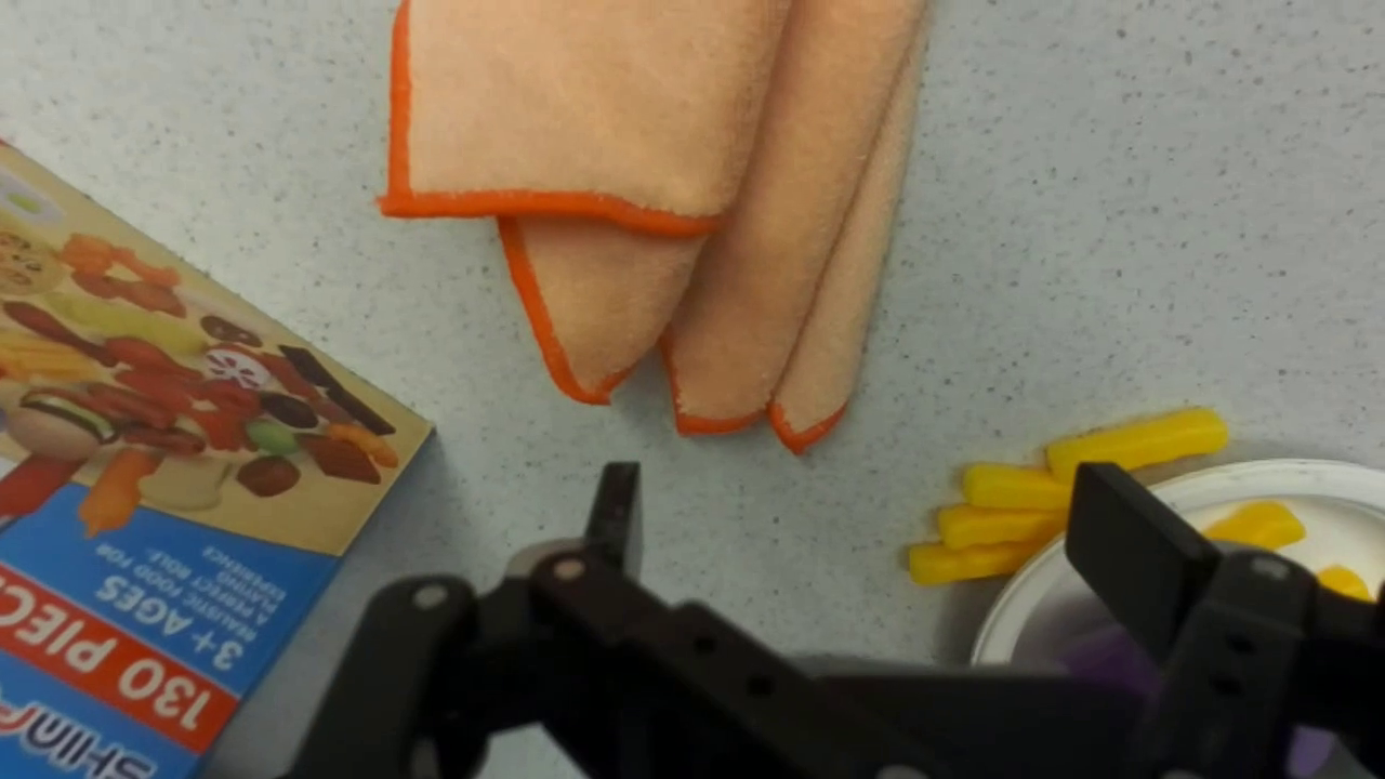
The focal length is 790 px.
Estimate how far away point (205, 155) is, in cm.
24.7
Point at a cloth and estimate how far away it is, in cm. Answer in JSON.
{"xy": [585, 98], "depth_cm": 18.7}
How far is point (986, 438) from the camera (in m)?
0.27
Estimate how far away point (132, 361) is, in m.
0.22
